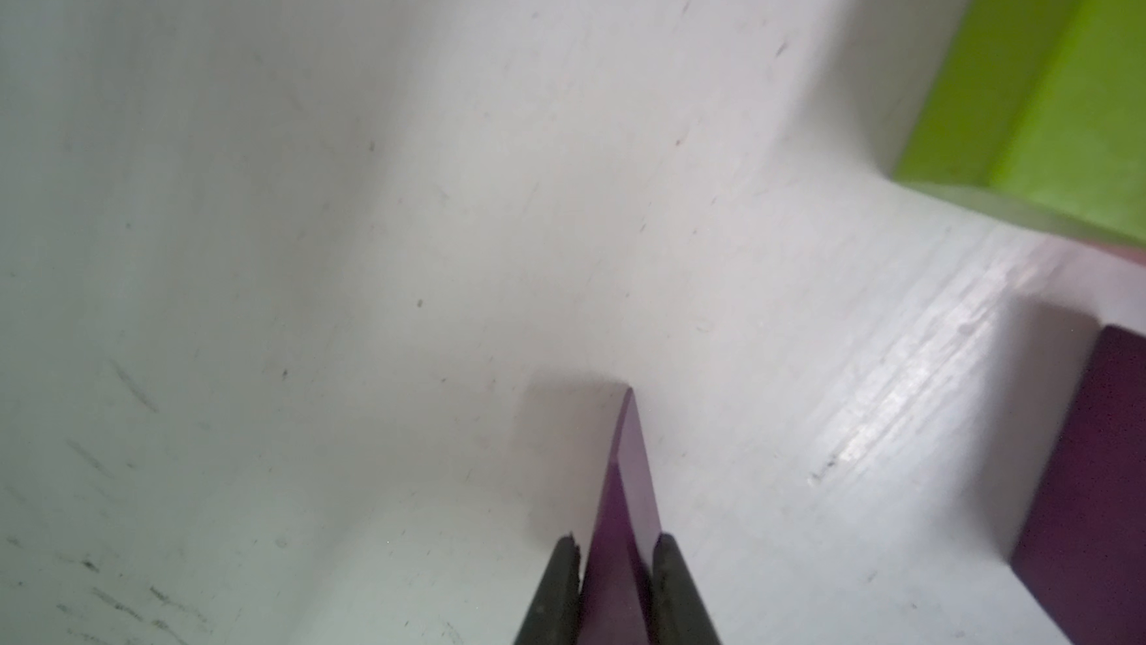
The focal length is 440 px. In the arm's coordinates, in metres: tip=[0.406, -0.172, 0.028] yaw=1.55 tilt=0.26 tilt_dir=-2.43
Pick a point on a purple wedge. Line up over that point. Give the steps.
Purple wedge: pixel (628, 521)
Going straight down, the gripper lands at: (619, 556)
Gap right in the image ≈ 0.003 m
Gap up in the image ≈ 0.015 m
Image right, in the arm's axes = (cos(yaw), sin(yaw)) = (cos(1.55), sin(1.55)) = (0.021, 1.000)
Image up, in the arm's axes = (-sin(yaw), cos(yaw)) = (-1.000, 0.021)
Move = gap right × image right + gap up × image up = 0.003 × (0.021, 1.000) + 0.015 × (-1.000, 0.021) = (-0.015, 0.003) m
Goal = tip + move = (0.406, -0.172) + (-0.015, 0.003) = (0.391, -0.169) m
Distance to move = √((-0.015)² + 0.003²) = 0.015 m
Already lined up (within 0.02 m)? 0.015 < 0.02, so yes
